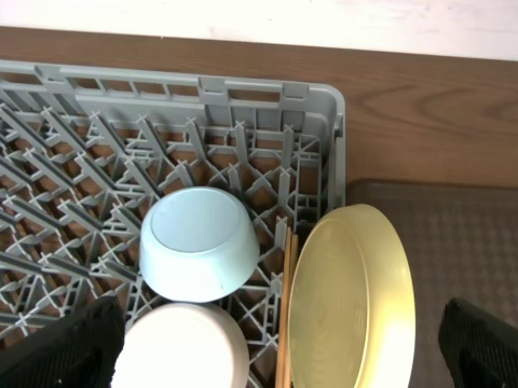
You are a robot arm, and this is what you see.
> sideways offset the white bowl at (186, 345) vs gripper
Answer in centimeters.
left 7.5 centimeters
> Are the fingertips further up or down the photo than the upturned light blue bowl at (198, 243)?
down
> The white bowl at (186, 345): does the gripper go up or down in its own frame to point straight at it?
down
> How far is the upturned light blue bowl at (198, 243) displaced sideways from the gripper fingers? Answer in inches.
left 2.7 inches
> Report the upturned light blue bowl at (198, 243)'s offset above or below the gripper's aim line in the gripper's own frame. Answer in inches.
down 3.9 inches
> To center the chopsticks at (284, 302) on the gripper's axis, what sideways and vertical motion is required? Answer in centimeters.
right 0.7 centimeters, then down 19.2 centimeters
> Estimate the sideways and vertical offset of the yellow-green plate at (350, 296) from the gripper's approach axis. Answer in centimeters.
right 5.0 centimeters, then down 9.8 centimeters
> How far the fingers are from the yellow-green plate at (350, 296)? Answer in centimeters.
16.0 centimeters
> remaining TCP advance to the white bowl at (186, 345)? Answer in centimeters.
13.1 centimeters
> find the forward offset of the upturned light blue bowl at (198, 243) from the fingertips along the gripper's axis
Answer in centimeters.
18.2 centimeters
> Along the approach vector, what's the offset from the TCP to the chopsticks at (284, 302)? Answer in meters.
0.211 meters
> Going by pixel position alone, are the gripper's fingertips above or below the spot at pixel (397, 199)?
below
